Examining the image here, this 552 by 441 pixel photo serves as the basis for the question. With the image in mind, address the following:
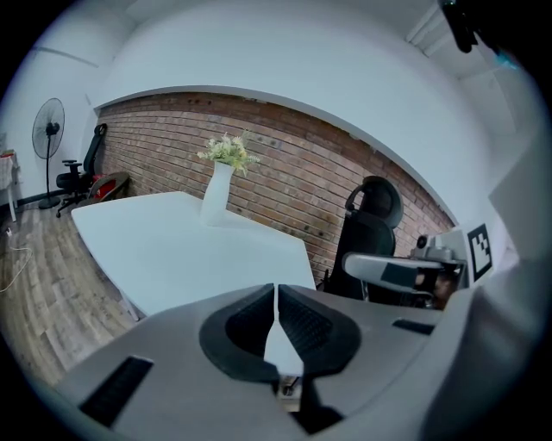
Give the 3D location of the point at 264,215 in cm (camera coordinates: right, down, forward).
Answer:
(-7.3, -2.1, 83.0)

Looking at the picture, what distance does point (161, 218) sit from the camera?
37.4 centimetres

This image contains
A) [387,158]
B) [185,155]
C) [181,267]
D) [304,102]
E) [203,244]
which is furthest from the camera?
[185,155]

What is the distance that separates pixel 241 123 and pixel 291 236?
0.756m

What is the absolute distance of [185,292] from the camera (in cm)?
19.8

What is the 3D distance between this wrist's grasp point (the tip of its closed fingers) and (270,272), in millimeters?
267

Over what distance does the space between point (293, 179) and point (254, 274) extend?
23.86 inches

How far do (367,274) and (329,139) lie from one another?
827 millimetres

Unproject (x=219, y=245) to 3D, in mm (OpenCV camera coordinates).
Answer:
(-174, 84, 382)

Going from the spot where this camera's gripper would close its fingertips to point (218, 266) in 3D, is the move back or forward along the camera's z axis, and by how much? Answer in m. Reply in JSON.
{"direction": "forward", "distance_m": 0.192}

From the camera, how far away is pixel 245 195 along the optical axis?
806 millimetres

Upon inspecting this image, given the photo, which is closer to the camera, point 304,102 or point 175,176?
point 304,102

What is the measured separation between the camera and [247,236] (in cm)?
51.2

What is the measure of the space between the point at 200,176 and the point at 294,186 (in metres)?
0.634

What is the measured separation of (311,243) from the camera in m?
0.855

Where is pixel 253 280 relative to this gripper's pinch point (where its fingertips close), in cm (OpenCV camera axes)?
(-6.4, 9.9, 19.3)

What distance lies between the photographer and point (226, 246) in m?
0.392

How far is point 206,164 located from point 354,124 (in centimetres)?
91.5

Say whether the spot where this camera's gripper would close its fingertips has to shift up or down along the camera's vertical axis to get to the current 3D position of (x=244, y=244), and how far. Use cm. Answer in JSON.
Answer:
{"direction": "down", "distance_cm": 3.6}

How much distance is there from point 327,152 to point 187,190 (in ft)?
3.191

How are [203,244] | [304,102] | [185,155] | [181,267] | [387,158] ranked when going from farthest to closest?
[185,155] > [387,158] > [304,102] > [203,244] > [181,267]

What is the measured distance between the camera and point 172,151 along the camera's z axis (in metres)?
0.762

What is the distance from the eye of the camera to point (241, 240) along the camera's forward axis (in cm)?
46.3

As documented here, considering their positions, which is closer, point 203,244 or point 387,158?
point 203,244

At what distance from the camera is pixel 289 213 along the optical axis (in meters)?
0.815

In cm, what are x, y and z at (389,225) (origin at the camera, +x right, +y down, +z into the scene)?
(33.8, 1.9, 31.6)
